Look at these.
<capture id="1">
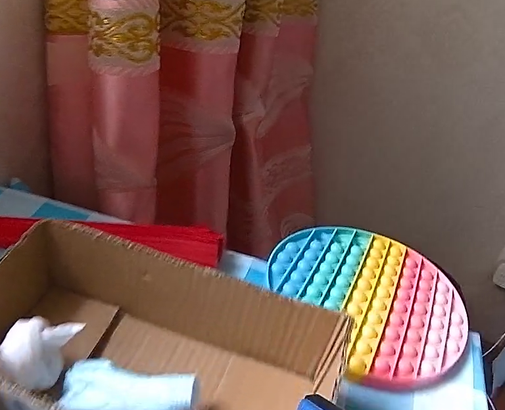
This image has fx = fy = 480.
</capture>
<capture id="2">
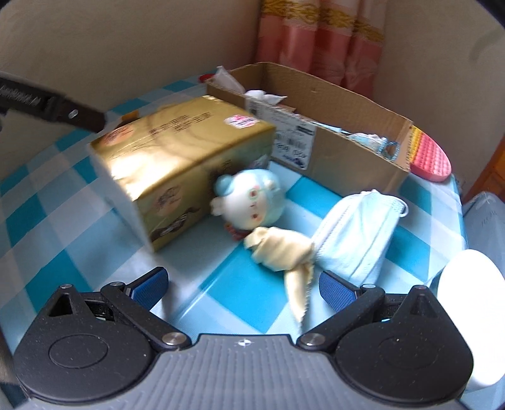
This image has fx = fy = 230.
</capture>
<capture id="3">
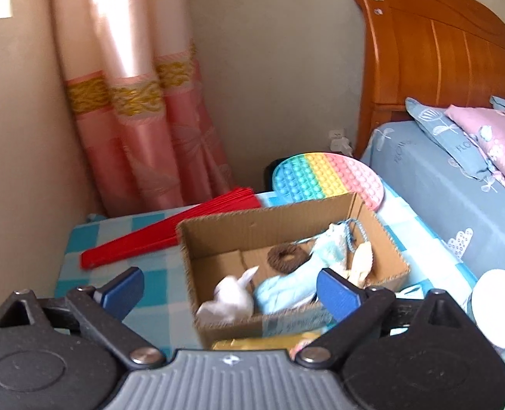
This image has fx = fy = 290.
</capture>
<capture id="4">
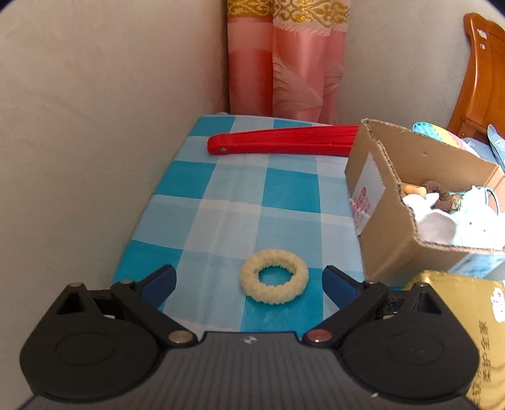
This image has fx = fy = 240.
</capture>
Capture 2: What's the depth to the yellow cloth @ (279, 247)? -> ~15.0 cm
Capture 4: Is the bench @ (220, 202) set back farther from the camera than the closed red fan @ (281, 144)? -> no
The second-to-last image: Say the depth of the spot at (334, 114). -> ~117.6 cm
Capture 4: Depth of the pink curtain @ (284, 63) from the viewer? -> ~33.1 cm
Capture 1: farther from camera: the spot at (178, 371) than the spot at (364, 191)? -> no
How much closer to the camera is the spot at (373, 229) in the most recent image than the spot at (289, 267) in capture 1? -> 28.0 cm
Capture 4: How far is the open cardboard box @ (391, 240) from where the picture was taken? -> ~13.2 cm
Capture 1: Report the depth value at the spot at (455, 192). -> ~105.4 cm
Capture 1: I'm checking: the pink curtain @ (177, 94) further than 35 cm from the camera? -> yes
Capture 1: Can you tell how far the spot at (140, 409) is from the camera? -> ~25.5 cm
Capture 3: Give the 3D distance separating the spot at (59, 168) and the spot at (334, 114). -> ~108.5 cm
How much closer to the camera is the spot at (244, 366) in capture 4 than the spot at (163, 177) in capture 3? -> 43.4 cm
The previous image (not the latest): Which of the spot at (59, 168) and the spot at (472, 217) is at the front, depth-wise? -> the spot at (59, 168)
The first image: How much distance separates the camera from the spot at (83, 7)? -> ~52.6 cm
